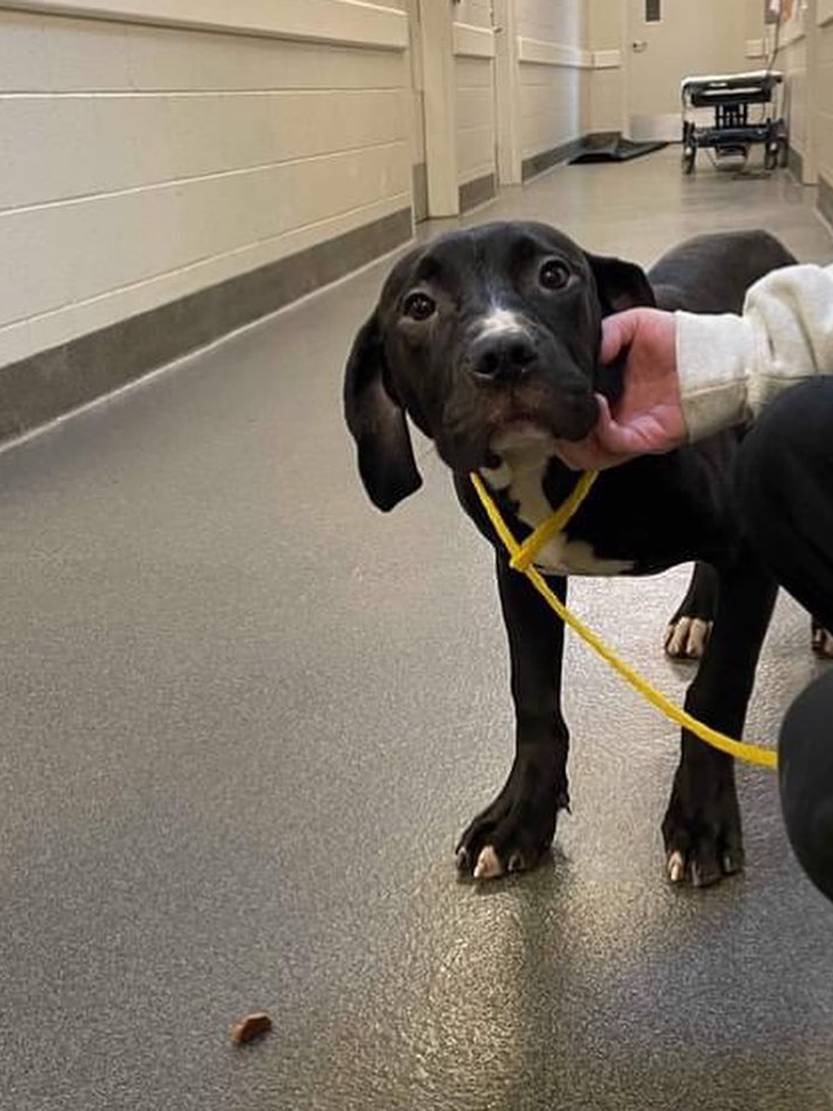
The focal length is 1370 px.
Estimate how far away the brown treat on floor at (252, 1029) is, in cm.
113.2
